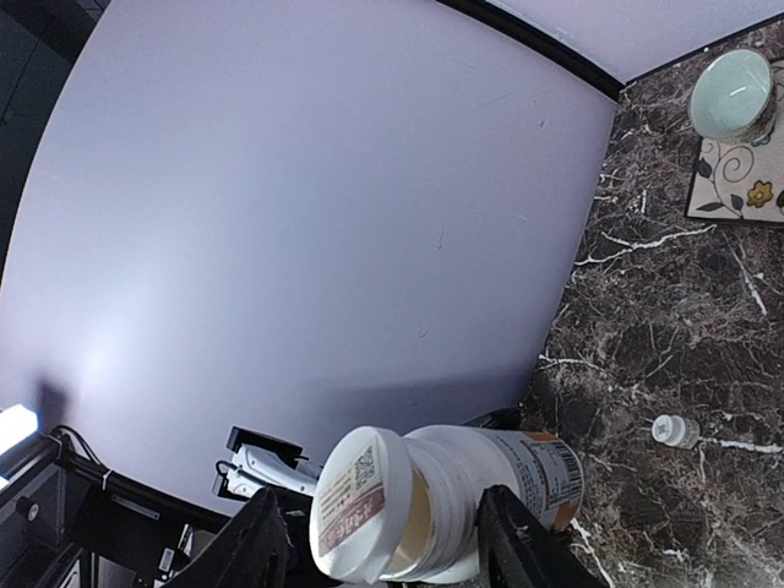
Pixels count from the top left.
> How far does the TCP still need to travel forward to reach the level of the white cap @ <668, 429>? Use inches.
6.4 in more.
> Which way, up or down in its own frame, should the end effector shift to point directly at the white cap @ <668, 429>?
Move down.
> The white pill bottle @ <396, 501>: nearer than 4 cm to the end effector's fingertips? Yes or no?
Yes.
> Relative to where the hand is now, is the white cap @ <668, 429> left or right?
Right, that's it.
